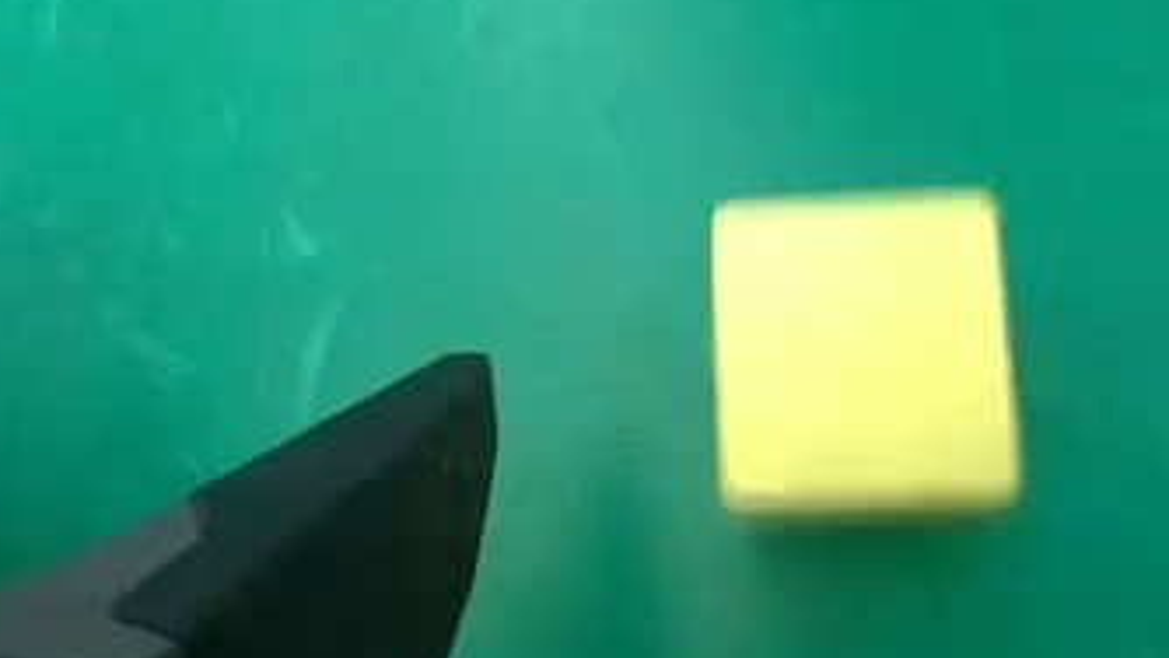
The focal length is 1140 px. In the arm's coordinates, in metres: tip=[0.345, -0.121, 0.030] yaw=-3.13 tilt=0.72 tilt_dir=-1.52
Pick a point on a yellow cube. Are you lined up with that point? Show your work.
Yellow cube: pixel (862, 383)
Going straight down, the gripper lands at: (835, 452)
Offset right in the picture ≈ 0.003 m
Offset up in the picture ≈ 0.007 m
Picture right, in the arm's axes = (cos(yaw), sin(yaw)) = (cos(-3.13), sin(-3.13)) = (-1.000, -0.012)
Picture up, in the arm's axes = (-sin(yaw), cos(yaw)) = (0.012, -1.000)
Move = offset right * picture right + offset up * picture up = 0.003 * (-1.000, -0.012) + 0.007 * (0.012, -1.000) = (-0.003, -0.007) m
Target = tip + move = (0.345, -0.121) + (-0.003, -0.007) = (0.342, -0.128) m
Length of the move = sqrt((-0.003)^2 + (-0.007)^2) = 0.008 m
Lined up (within 0.02 m)? 0.008 < 0.02, so yes
